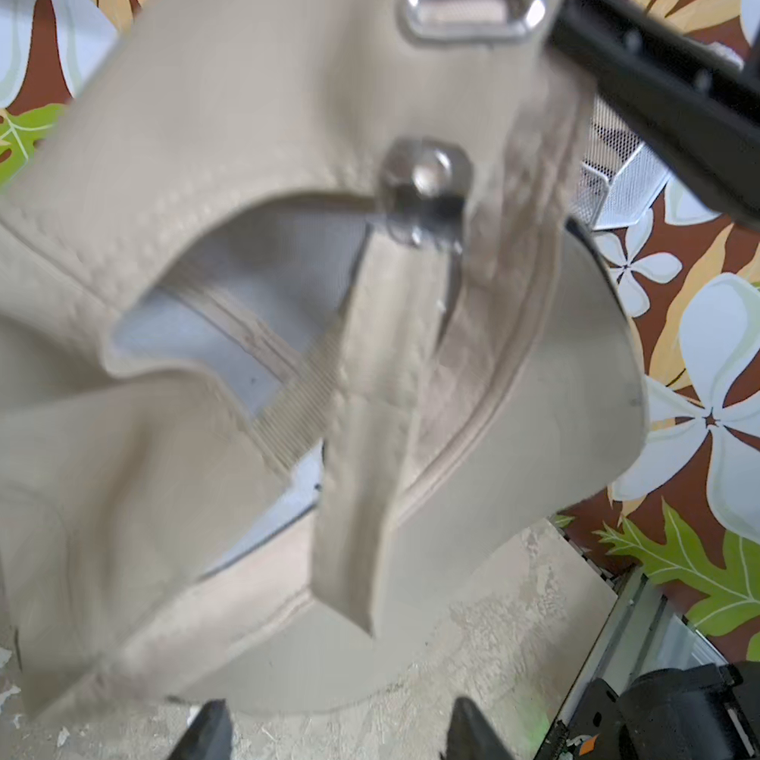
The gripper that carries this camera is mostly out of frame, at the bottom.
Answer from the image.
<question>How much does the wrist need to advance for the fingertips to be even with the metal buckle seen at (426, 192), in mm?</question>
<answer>The axial distance from the jaws to the metal buckle seen at (426, 192) is 43 millimetres.</answer>
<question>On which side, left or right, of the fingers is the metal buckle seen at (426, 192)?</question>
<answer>From the hand's current position, the metal buckle seen at (426, 192) is to the right.</answer>
